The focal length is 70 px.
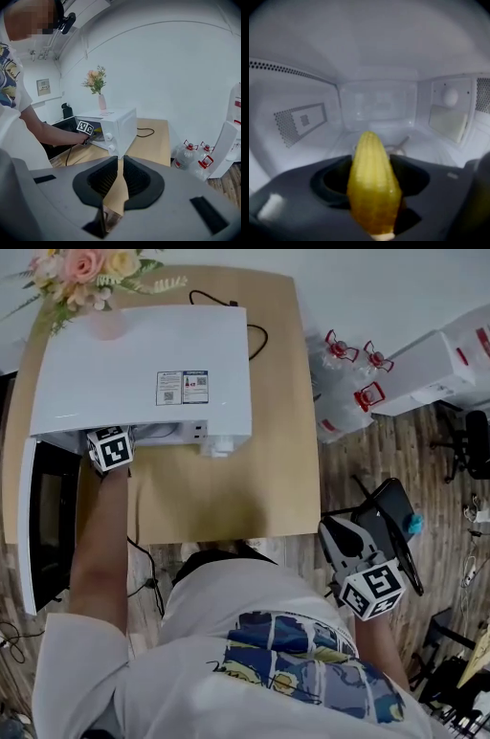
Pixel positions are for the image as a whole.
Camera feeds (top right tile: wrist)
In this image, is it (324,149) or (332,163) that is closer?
(332,163)

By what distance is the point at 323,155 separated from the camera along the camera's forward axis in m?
0.123

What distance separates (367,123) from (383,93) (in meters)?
0.129

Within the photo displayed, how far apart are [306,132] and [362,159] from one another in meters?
0.112

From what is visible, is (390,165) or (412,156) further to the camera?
(412,156)

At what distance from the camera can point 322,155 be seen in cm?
12.0

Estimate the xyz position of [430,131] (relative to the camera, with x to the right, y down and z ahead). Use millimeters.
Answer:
(190, 35, 179)

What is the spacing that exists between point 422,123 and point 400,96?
12.9 cm

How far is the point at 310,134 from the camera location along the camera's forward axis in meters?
0.111

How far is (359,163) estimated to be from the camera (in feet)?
0.255

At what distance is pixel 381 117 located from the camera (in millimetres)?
269

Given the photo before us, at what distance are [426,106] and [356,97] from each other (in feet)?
0.780

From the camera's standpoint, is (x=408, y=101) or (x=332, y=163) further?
(x=408, y=101)

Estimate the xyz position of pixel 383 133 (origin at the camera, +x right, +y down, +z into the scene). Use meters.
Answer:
(0.046, 0.040, 0.223)

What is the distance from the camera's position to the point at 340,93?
22.8 centimetres

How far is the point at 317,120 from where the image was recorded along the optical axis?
5.41 inches

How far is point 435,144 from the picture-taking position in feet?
0.446
